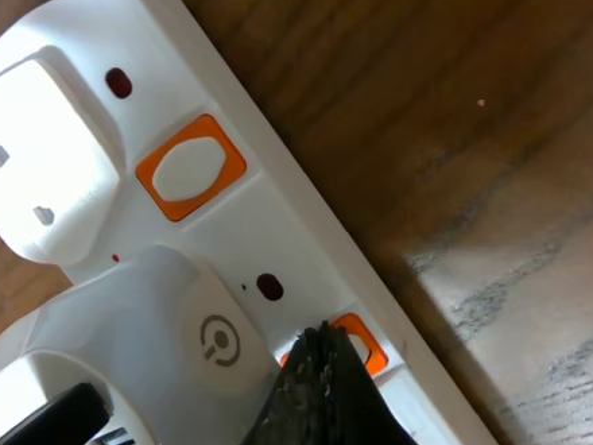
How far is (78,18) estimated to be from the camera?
0.093 metres

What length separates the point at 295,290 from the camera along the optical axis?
99mm

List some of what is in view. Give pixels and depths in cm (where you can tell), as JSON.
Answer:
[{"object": "orange switch", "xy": [361, 347]}, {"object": "white adapter", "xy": [143, 358], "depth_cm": 7.3}]

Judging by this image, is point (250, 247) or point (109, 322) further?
point (250, 247)

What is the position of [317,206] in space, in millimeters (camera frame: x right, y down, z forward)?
(5, -4, 106)

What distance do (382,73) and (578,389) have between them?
9.1cm

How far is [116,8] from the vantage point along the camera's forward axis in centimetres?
9.3

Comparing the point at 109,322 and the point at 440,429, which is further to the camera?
the point at 440,429

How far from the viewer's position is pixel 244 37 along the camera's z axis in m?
0.105

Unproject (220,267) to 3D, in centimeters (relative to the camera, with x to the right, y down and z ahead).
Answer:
(-1.7, 1.0, 9.9)

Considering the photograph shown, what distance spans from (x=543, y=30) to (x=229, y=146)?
6.8cm

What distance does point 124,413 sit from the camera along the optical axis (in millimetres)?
74

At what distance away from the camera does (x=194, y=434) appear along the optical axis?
0.247 ft

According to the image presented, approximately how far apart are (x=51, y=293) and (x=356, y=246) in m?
0.123

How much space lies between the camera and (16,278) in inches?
6.70

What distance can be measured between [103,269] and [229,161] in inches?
1.80

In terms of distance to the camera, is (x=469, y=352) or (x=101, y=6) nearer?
(x=101, y=6)

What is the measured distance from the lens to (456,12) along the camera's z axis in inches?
3.48
